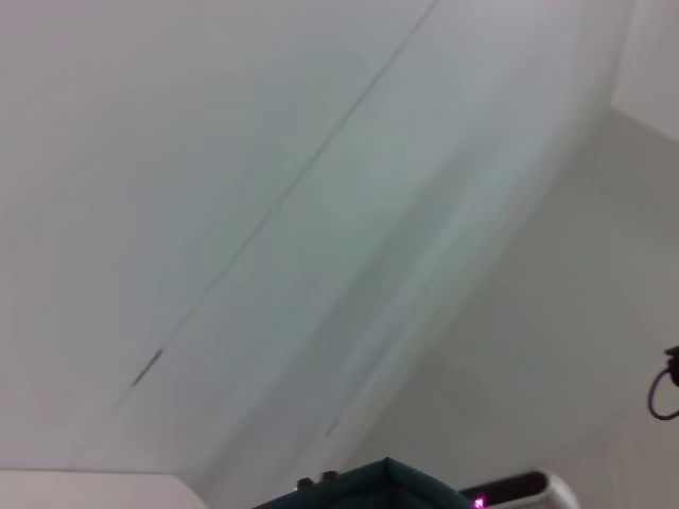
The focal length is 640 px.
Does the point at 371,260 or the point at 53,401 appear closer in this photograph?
the point at 53,401

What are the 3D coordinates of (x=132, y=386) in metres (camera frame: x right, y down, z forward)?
(-0.187, 0.121, 0.607)

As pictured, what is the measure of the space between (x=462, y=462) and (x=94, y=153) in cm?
131.3

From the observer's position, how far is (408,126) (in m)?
0.770

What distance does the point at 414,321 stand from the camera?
131.2cm

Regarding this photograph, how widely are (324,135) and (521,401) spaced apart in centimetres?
113.7

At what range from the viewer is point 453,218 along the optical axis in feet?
3.714

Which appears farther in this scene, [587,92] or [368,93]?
[587,92]

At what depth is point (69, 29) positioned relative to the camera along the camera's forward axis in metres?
0.359

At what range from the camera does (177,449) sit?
0.763 metres

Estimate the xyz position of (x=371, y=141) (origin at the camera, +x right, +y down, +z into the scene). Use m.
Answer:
(0.044, -0.128, 0.714)

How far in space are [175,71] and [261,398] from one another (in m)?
0.545

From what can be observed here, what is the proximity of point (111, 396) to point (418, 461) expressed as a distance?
42.61 inches

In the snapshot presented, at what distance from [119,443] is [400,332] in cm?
70.9

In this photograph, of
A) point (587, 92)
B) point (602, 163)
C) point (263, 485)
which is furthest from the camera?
point (602, 163)

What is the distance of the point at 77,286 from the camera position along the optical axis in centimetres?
47.3

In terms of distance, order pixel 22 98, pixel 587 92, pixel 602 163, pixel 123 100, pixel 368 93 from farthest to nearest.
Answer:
pixel 602 163
pixel 587 92
pixel 368 93
pixel 123 100
pixel 22 98

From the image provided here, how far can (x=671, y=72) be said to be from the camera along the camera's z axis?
152.1cm

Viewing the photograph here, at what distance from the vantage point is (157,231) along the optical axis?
508 millimetres

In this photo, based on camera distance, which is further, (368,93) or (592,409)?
(592,409)

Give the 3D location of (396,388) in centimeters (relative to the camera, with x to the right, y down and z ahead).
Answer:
(15.2, 31.3, 154.0)

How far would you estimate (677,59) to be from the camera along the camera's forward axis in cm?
148.4

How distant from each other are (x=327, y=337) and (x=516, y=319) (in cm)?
81.7
